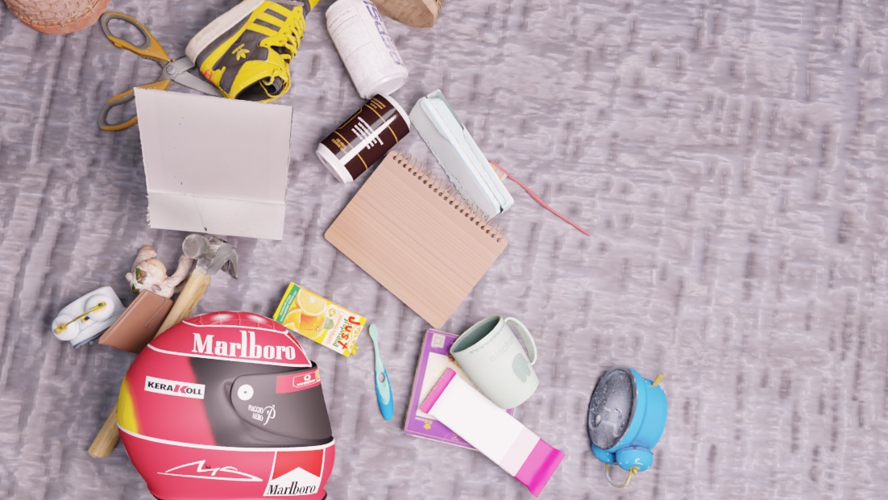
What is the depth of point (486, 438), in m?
0.981
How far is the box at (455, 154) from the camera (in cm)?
105.6
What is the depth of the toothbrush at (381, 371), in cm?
103.3
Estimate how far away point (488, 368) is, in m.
0.937
